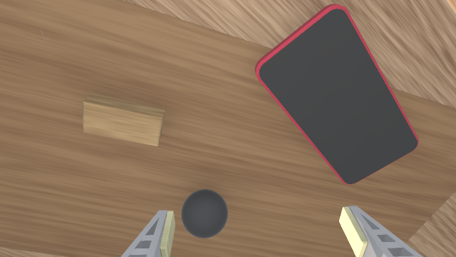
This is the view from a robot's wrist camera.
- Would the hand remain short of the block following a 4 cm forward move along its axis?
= yes
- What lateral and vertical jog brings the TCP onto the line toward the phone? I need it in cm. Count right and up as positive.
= 7.0, 1.0
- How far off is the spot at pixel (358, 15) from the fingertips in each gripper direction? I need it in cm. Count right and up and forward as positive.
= 7.6, 6.2, 10.9
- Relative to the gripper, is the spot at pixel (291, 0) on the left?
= no
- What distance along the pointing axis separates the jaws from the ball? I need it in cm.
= 7.5
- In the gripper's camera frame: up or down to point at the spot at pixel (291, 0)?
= up
